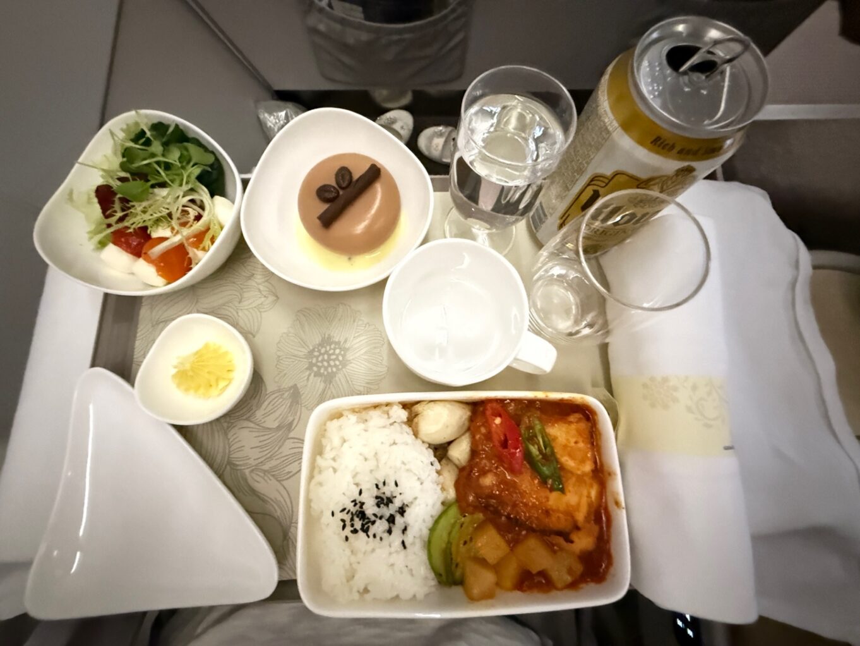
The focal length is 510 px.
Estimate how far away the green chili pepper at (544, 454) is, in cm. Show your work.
Opposite edges: (527, 415), (552, 491)
Real span ≈ 4.3 cm
Span in pixels = √((552 - 527)² + (491 - 415)²) = 80 px
Depth = focal length × real span / span in pixels = 510 × 4.3 / 80 = 27.4 cm
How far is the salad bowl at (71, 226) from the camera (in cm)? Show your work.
Opposite edges: (33, 226), (240, 226)
Real span ≈ 12.5 cm
Span in pixels = 240 - 33 = 207 px
Depth = focal length × real span / span in pixels = 510 × 12.5 / 207 = 30.8 cm
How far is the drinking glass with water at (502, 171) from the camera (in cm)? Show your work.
Opposite edges: (534, 67), (478, 242)
Real span ≈ 10.4 cm
Span in pixels = √((534 - 478)² + (242 - 67)²) = 184 px
Depth = focal length × real span / span in pixels = 510 × 10.4 / 184 = 28.8 cm
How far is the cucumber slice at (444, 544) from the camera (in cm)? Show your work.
Opposite edges: (451, 502), (448, 585)
Real span ≈ 4.3 cm
Span in pixels = √((451 - 448)² + (585 - 502)²) = 83 px
Depth = focal length × real span / span in pixels = 510 × 4.3 / 83 = 26.4 cm
